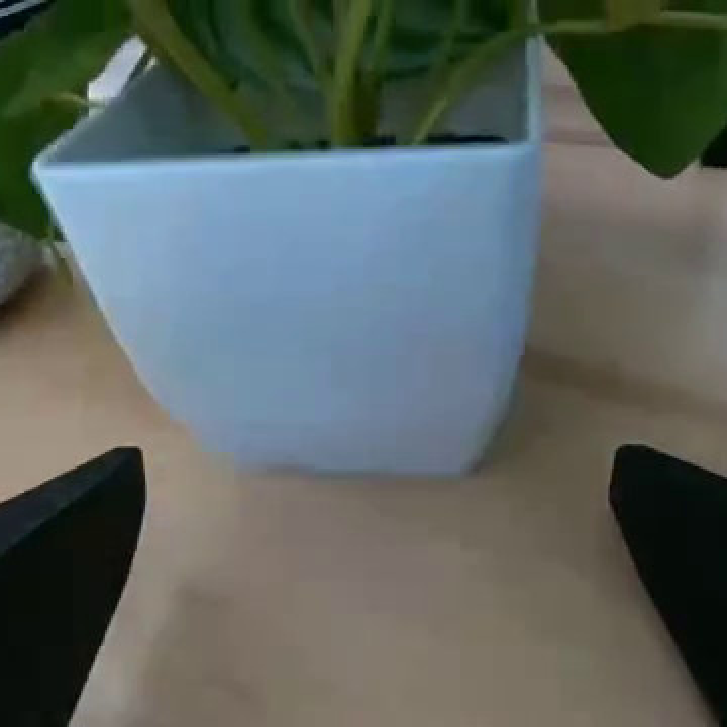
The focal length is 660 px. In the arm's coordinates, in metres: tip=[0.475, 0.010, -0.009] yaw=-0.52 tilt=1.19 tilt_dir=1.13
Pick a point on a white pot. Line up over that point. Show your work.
White pot: at (299, 283)
Where the gripper would land: (402, 521)
Error right in the image ≈ -0.008 m
Error up in the image ≈ 0.010 m
Image right, in the arm's axes = (cos(yaw), sin(yaw)) = (cos(-0.52), sin(-0.52)) = (0.868, -0.497)
Image up, in the arm's axes = (-sin(yaw), cos(yaw)) = (0.497, 0.868)
Move = error right × image right + error up × image up = -0.008 × (0.868, -0.497) + 0.010 × (0.497, 0.868) = (-0.002, 0.013) m
Target = tip + move = (0.475, 0.010) + (-0.002, 0.013) = (0.473, 0.023) m
Length of the move = √((-0.002)² + 0.013²) = 0.013 m
Lined up already (within 0.02 m)? 0.013 < 0.02, so yes
